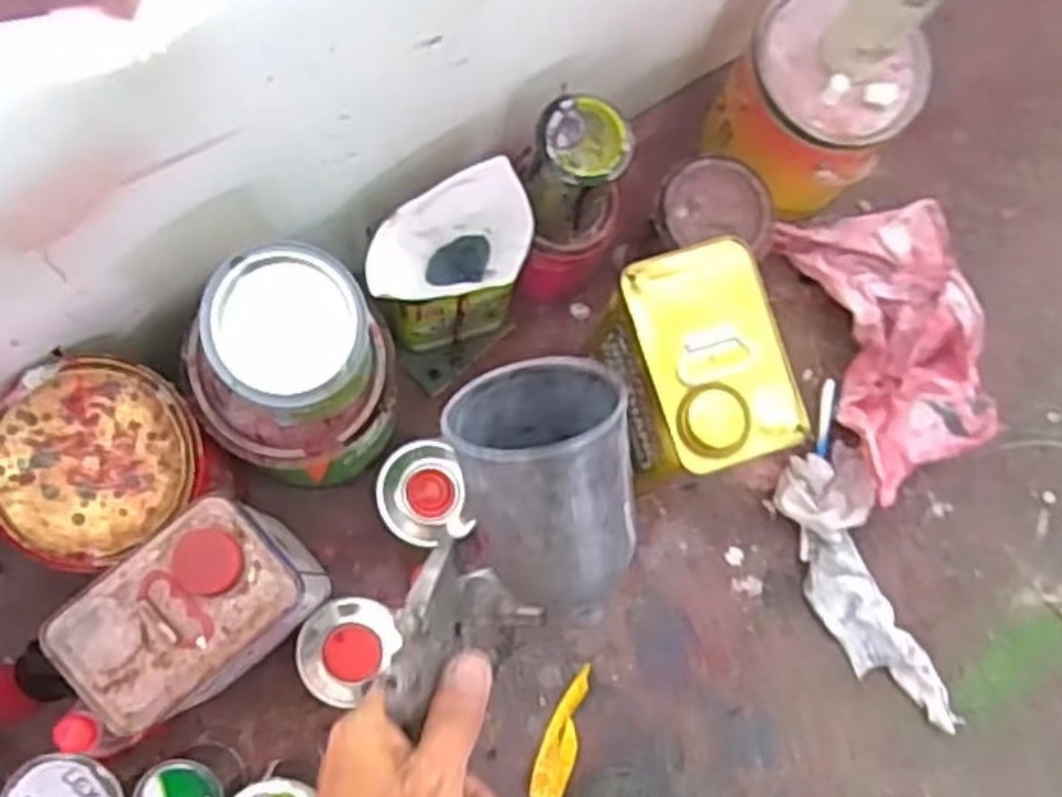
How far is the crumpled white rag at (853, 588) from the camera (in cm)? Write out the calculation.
Endpoints: (845, 447), (949, 734)
True span ≈ 30.6 cm
Apparent span = √((949 − 845)² + (734 − 447)²) = 305 px
Focal length ≈ 960 px
Distance = focal length × true span ÷ apparent span = 960 × 30.6 ÷ 305 = 96.3 cm
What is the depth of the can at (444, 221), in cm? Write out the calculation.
Endpoints: (369, 295), (530, 202)
True span ≈ 16.6 cm
Apparent span = √((530 − 369)² + (295 − 202)²) = 186 px
Distance = focal length × true span ÷ apparent span = 960 × 16.6 ÷ 186 = 85.7 cm
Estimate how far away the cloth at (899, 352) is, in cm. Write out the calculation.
Endpoints: (787, 224), (889, 506)
True span ≈ 30.2 cm
Apparent span = √((889 − 787)² + (506 − 224)²) = 300 px
Distance = focal length × true span ÷ apparent span = 960 × 30.2 ÷ 300 = 96.6 cm
